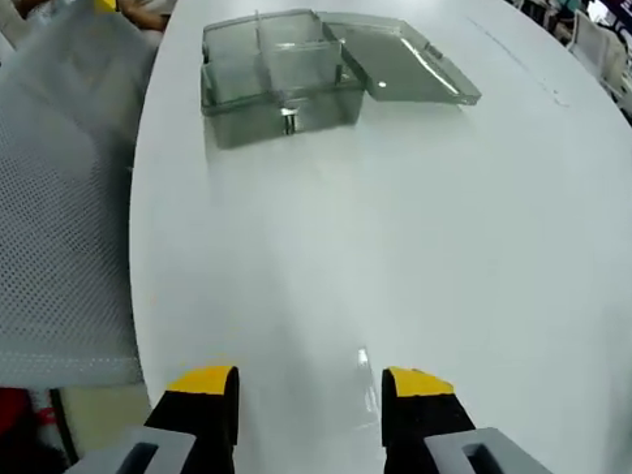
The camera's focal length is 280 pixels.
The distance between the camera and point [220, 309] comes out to 15.2 cm.
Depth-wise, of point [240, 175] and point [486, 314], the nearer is point [486, 314].
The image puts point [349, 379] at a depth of 13.9 cm.
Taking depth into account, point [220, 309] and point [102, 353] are 8.6 cm apart.
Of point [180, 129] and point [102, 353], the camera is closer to point [102, 353].
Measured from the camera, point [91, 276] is 13.9 cm away.
